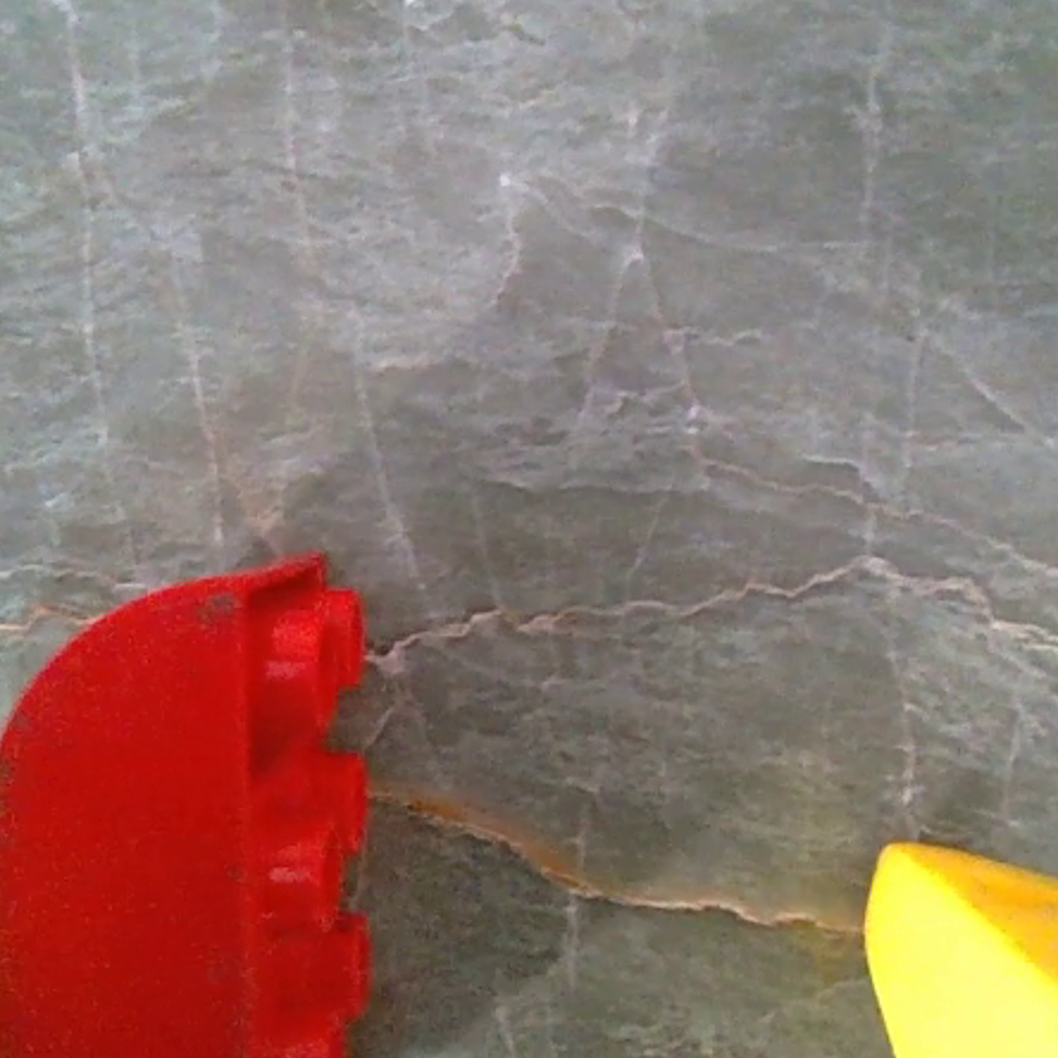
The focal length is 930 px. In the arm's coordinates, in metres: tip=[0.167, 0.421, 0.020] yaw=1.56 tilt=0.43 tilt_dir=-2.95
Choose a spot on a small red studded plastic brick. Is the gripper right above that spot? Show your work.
Small red studded plastic brick: pixel (175, 823)
Going straight down, the gripper lands at: (506, 880)
Error right in the picture ~ -0.020 m
Error up in the picture ~ 0.017 m
Picture right, in the arm's axes = (cos(yaw), sin(yaw)) = (cos(1.56), sin(1.56)) = (0.011, 1.000)
Picture up, in the arm's axes = (-sin(yaw), cos(yaw)) = (-1.000, 0.011)
Move = error right * picture right + error up * picture up = -0.020 * (0.011, 1.000) + 0.017 * (-1.000, 0.011) = (-0.017, -0.020) m
Target = tip + move = (0.167, 0.421) + (-0.017, -0.020) = (0.150, 0.401) m
Length of the move = sqrt((-0.017)**2 + (-0.020)**2) = 0.026 m
Lined up (within 0.02 m)? 0.026 >= 0.02, so no
